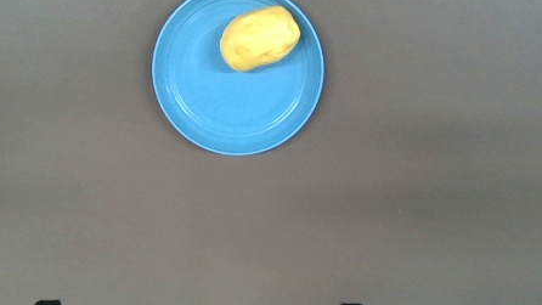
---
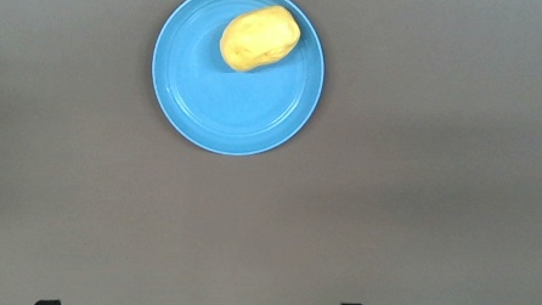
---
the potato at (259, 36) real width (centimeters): 5.9
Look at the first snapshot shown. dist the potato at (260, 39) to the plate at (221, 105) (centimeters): 10.1
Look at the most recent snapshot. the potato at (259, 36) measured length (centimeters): 8.9
